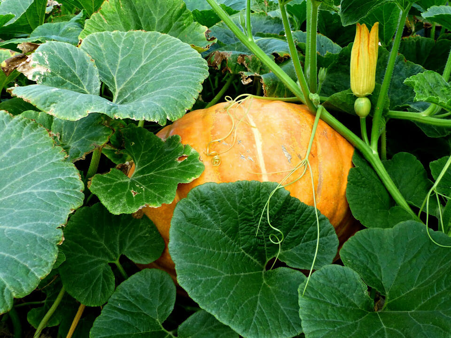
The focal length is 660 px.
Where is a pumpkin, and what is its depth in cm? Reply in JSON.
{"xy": [262, 158], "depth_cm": 94.0}
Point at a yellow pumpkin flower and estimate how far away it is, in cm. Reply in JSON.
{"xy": [364, 60], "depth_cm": 91.9}
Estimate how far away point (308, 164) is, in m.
0.93
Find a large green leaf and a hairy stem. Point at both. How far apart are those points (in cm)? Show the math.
Large green leaf: at (121, 70), depth ≈ 93.1 cm
Hairy stem: at (387, 80), depth ≈ 96.6 cm
Difference across the image ≈ 38.6 cm
Depth difference = 96.6 − 93.1 = 3.5 cm
Straight-line distance = √(difference across the image² + depth difference²) = √(38.6² + 3.5²) = 38.8 cm
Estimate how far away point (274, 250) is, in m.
0.88
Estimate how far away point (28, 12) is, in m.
1.25
